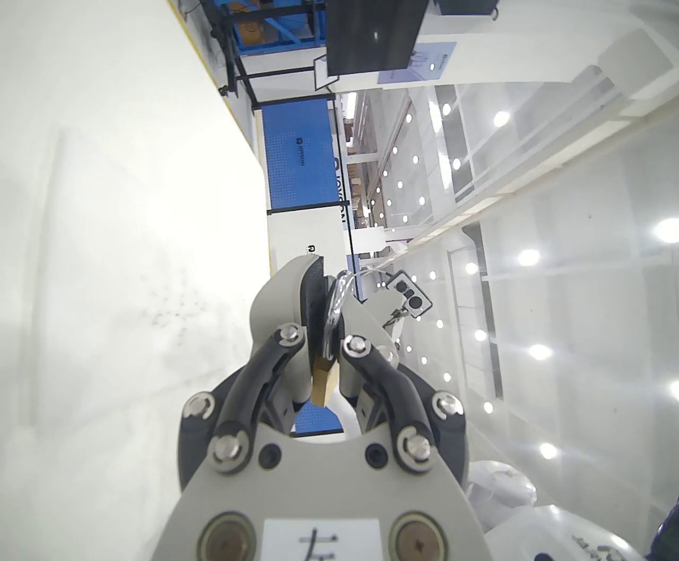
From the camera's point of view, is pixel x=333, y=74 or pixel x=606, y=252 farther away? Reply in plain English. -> Of the two, pixel x=606, y=252 and pixel x=333, y=74, the farther is pixel x=606, y=252.
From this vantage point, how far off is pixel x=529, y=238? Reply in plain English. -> From the lens, pixel x=529, y=238 is about 4.75 metres away.
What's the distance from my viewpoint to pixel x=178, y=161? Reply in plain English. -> Relative to the camera, pixel x=178, y=161 sits at a depth of 0.31 metres.
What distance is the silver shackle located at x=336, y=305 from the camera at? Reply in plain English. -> The silver shackle located at x=336, y=305 is at a depth of 0.12 metres.
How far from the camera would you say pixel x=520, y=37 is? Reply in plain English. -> Looking through the camera, pixel x=520, y=37 is about 2.79 metres away.
